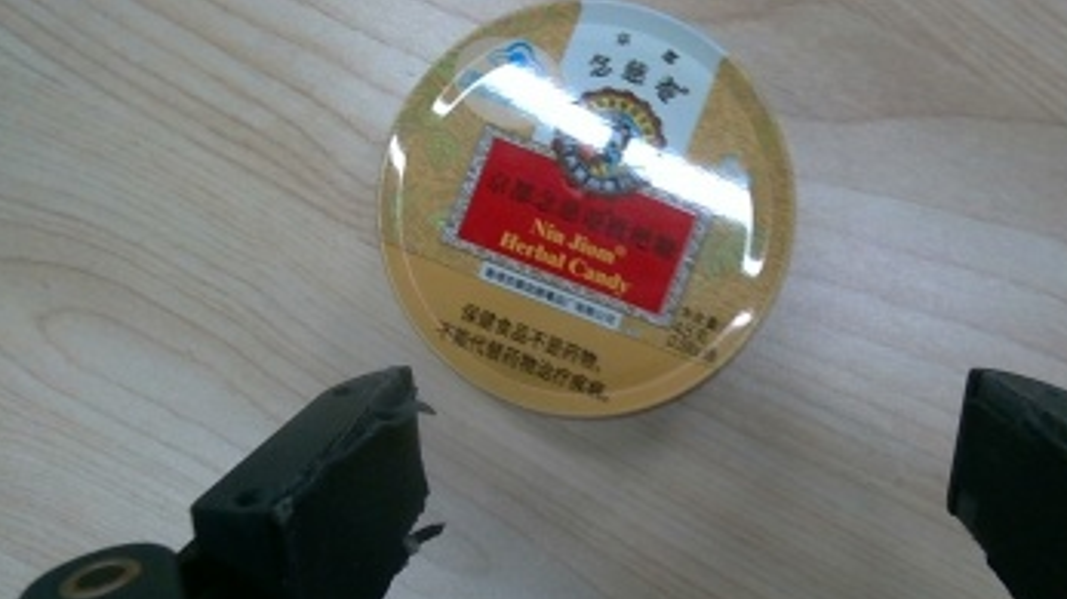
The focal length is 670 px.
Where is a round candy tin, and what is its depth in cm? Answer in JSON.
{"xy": [585, 179], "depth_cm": 11.1}
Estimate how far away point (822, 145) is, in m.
0.134
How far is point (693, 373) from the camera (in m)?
0.111
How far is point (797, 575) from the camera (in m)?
0.135
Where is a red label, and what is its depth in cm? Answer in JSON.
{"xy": [604, 241], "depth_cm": 11.1}
